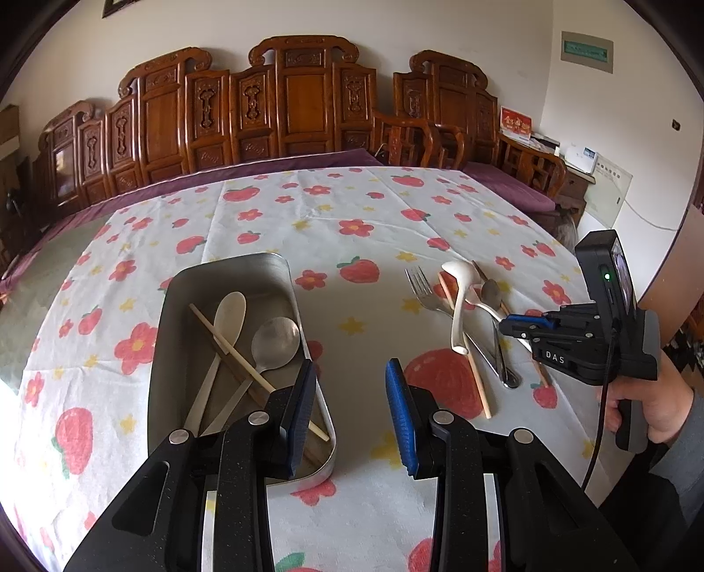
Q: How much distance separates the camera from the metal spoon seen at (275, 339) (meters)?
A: 0.23m
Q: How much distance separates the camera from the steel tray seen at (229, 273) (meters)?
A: 0.25m
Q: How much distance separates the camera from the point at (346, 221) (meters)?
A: 0.42m
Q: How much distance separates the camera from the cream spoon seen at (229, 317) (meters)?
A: 0.24m
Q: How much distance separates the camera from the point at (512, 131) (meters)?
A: 1.26m
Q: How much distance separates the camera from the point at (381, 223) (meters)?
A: 0.42m
